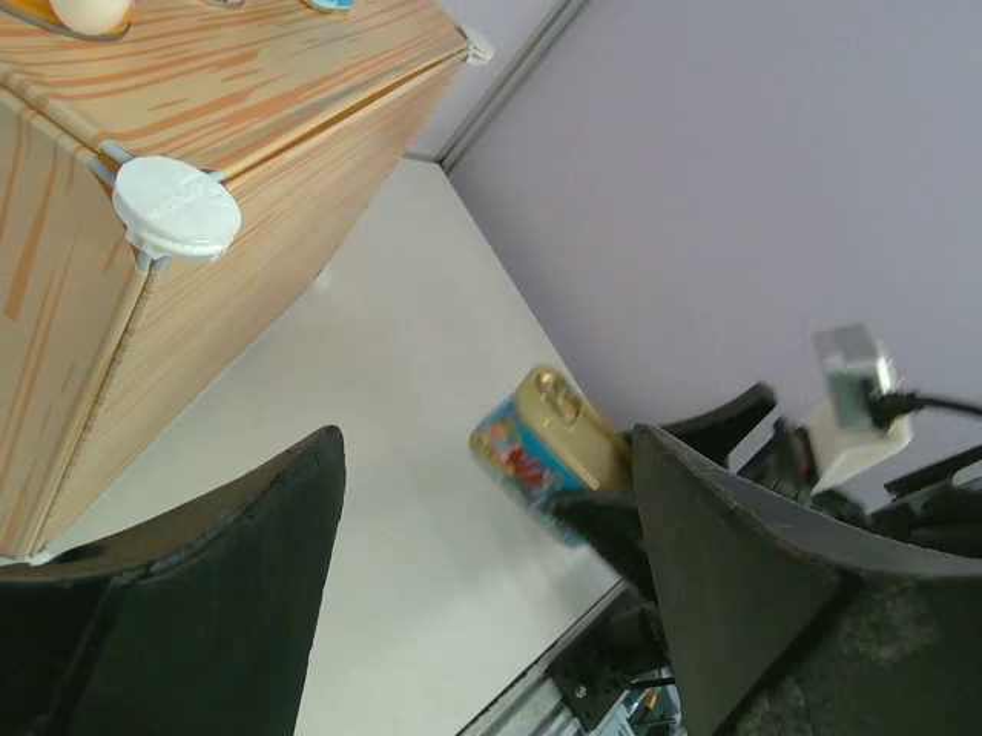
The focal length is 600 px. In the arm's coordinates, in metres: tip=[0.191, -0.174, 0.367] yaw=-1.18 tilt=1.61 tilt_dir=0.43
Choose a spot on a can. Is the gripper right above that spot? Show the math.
Can: pixel (543, 443)
Where the gripper would land: (119, 724)
Gap right in the picture ≈ 0.111 m
Gap up in the picture ≈ 0.104 m
Picture right, in the arm's axes = (cos(yaw), sin(yaw)) = (cos(-1.18), sin(-1.18)) = (0.381, -0.925)
Picture up, in the arm's axes = (-sin(yaw), cos(yaw)) = (0.925, 0.381)
Move = gap right * picture right + gap up * picture up = 0.111 * (0.381, -0.925) + 0.104 * (0.925, 0.381) = (0.138, -0.063) m
Target = tip + move = (0.191, -0.174) + (0.138, -0.063) = (0.329, -0.237) m
Length of the move = sqrt(0.138^2 + (-0.063)^2) = 0.152 m
Lined up (within 0.02 m)? 0.152 >= 0.02, so no
